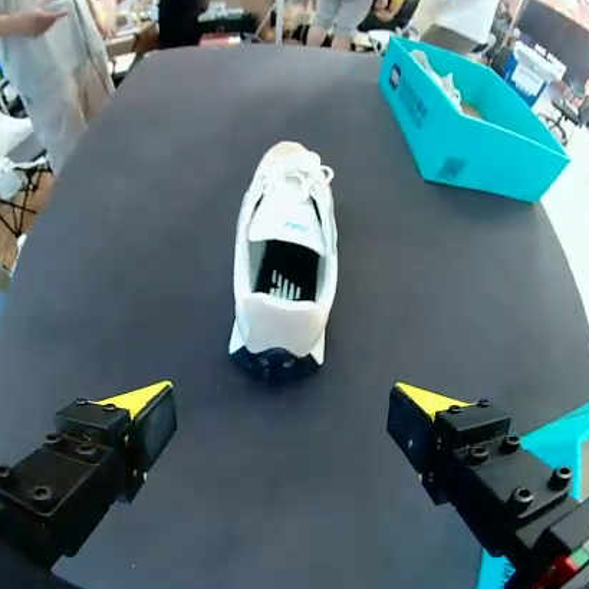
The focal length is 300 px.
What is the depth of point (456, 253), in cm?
38.0
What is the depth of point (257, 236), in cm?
25.2
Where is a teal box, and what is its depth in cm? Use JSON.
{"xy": [503, 154], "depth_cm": 36.6}
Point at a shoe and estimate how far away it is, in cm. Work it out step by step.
Location: (286, 223)
Edges: (234, 258), (336, 264)
Span in the image = sqrt((336 - 234)^2 + (264 - 258)^2) = 102 px
True span: about 8.8 cm
Depth = focal length * true span / span in the image = 300 * 8.8 / 102 = 25.9 cm
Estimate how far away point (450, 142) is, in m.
0.368
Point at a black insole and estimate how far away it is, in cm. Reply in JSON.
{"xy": [286, 259], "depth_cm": 30.9}
